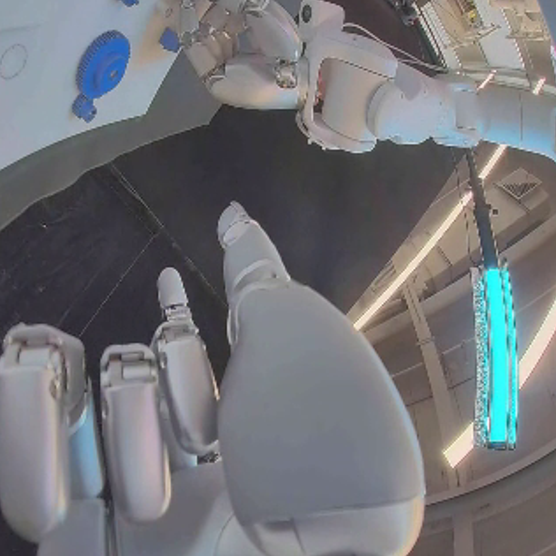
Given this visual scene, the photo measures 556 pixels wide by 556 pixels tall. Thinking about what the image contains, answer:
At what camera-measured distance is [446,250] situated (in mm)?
2834

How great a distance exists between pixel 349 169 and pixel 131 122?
41.78 inches

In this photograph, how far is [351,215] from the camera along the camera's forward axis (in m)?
1.26

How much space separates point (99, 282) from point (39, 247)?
230mm

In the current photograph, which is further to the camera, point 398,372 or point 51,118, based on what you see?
point 398,372

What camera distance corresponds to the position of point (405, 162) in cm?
125.4

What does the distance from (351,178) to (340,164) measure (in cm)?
9.0

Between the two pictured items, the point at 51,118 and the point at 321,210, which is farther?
the point at 321,210

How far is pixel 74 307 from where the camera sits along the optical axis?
0.58 m

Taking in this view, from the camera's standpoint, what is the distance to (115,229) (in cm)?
69.6

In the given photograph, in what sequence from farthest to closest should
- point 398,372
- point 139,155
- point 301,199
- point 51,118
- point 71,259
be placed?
point 398,372
point 301,199
point 139,155
point 71,259
point 51,118

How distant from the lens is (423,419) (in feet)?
7.41

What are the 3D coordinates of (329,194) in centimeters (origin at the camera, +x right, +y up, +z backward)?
(26.4, 33.6, -117.5)

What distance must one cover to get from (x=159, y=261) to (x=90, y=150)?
619 millimetres

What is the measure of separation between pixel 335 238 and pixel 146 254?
0.93 m

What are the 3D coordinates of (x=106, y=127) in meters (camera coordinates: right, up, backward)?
(-0.231, 0.182, -0.258)

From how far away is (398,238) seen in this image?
1.42 m

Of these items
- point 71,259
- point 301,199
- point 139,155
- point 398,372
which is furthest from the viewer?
point 398,372

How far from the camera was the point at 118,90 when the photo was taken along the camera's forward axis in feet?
0.74

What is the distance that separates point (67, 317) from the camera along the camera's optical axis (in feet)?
1.82

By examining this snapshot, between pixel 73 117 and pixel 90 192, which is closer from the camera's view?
pixel 73 117

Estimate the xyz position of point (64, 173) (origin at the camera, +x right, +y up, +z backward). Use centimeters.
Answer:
(-27.7, 12.7, -22.6)

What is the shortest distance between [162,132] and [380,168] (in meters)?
1.13
